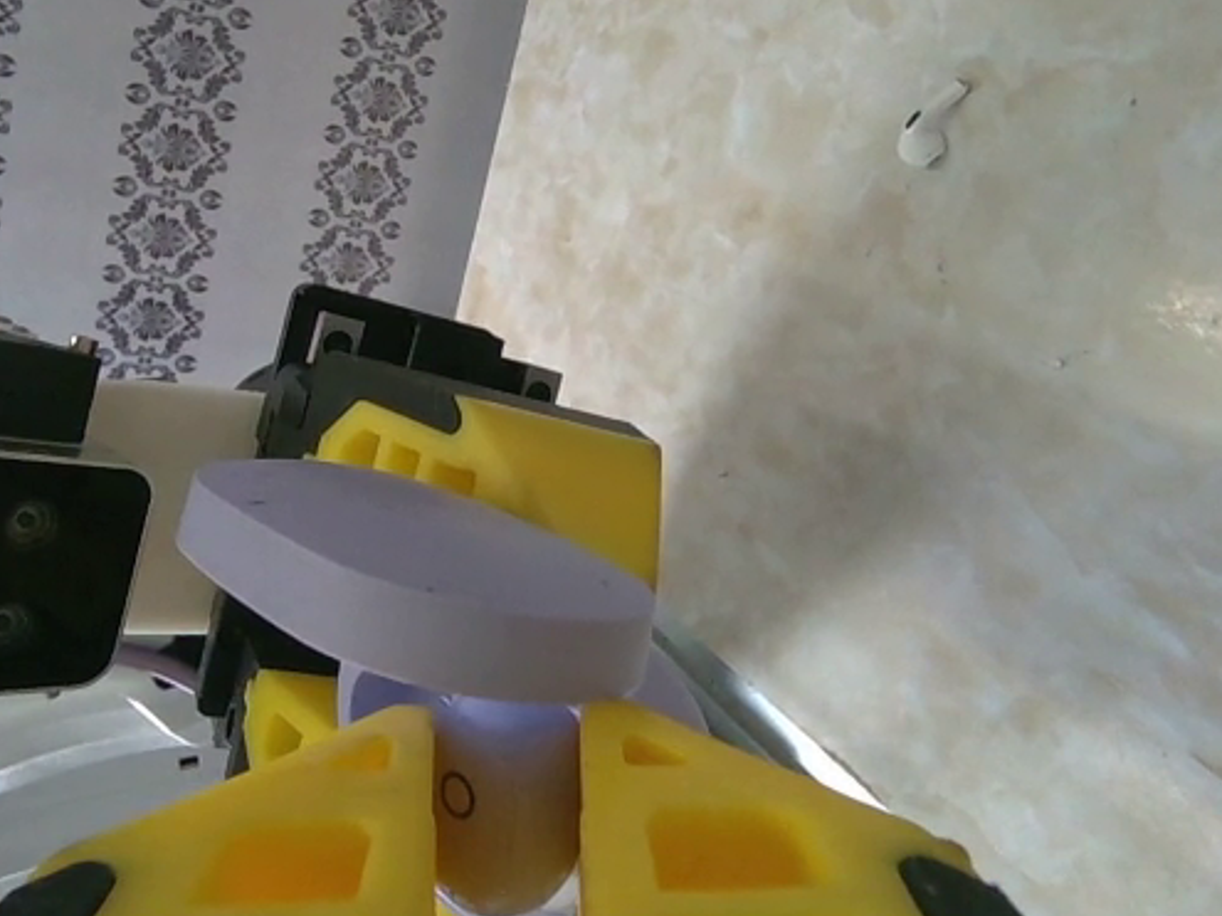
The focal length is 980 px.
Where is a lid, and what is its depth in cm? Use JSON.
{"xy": [420, 578], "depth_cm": 8.5}
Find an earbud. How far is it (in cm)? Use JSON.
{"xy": [922, 141], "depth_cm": 35.8}
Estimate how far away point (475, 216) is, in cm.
74.9
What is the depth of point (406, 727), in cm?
8.4
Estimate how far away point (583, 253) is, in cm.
56.8
